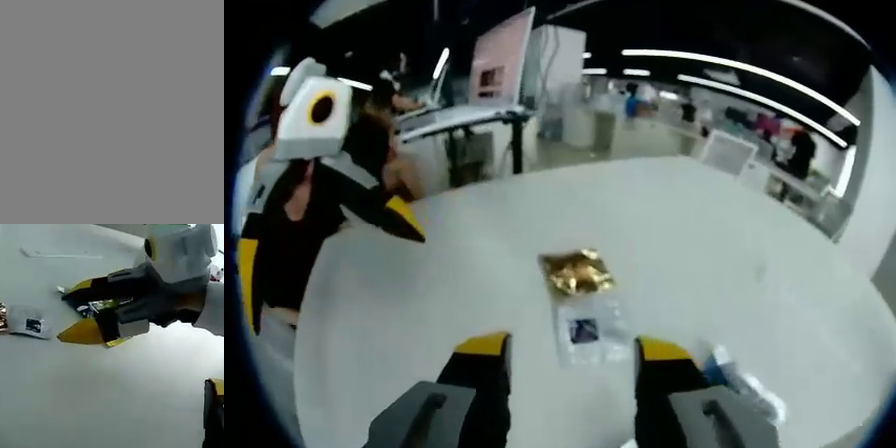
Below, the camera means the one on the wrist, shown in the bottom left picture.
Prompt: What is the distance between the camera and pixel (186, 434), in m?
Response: 0.227

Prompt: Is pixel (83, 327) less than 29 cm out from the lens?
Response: yes

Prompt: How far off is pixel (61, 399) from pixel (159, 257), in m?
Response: 0.183

